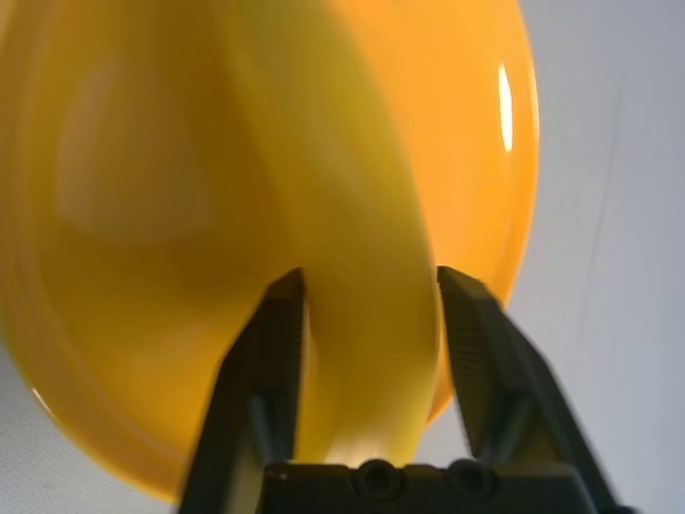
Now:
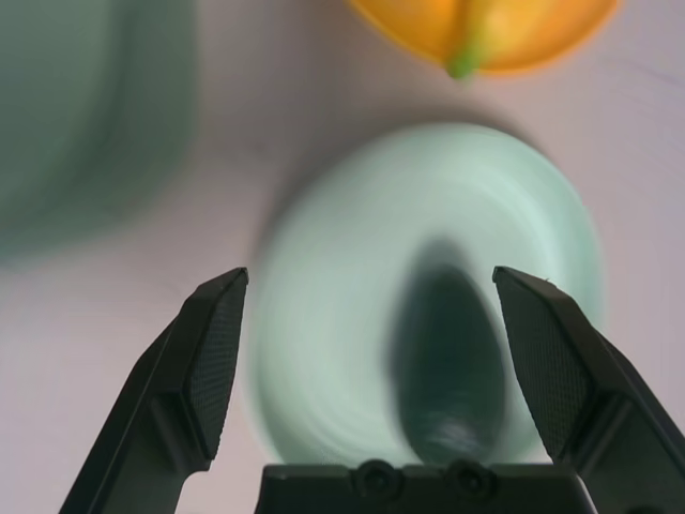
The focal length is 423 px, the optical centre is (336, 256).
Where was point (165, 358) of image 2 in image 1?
on the gripper
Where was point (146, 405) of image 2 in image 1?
on the gripper
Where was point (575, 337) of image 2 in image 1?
on the gripper
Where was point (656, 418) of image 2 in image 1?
on the gripper
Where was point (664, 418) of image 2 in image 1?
on the gripper
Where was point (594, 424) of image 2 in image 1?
on the gripper
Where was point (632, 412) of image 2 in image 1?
on the gripper
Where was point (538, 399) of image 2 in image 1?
on the gripper
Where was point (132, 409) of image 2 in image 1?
on the gripper
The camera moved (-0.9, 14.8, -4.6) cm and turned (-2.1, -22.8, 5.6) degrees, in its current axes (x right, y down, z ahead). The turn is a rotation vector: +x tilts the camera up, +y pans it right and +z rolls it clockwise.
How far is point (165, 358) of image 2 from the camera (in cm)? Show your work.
Same point in image 1: it moves with the camera, so can't triangulate
Estimated depth ≈ 8.4 cm
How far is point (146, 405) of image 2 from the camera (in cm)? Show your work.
Same point in image 1: it moves with the camera, so can't triangulate
Estimated depth ≈ 7.5 cm
